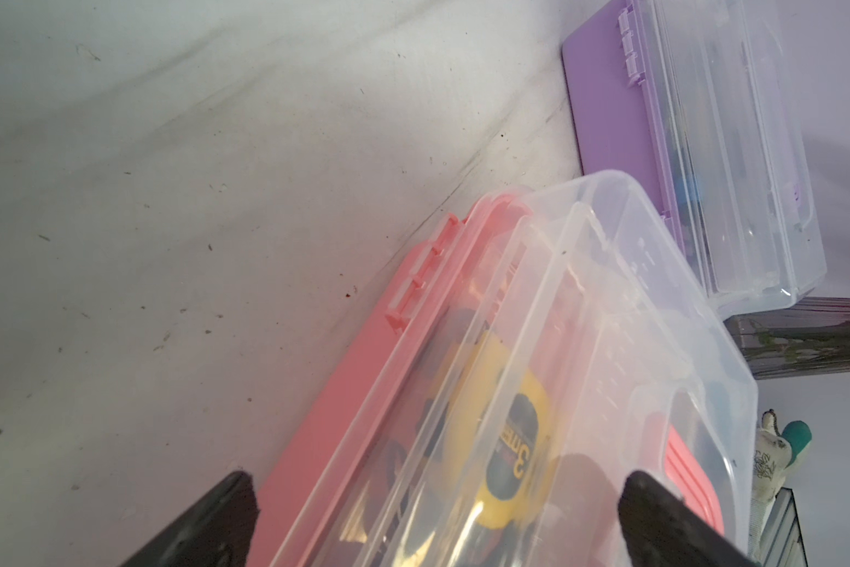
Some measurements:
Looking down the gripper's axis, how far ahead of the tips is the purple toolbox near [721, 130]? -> Roughly 239 millimeters ahead of the tips.
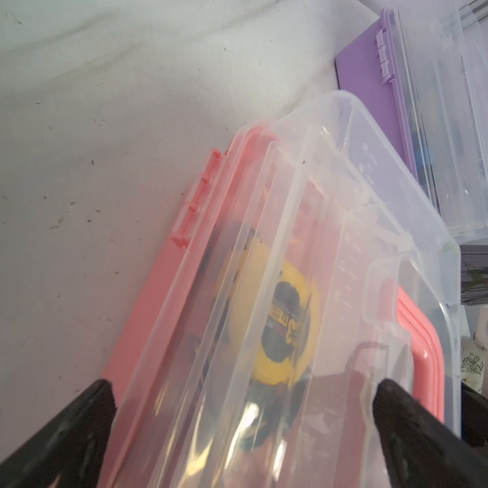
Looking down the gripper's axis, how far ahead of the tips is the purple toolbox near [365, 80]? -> Roughly 318 millimeters ahead of the tips.
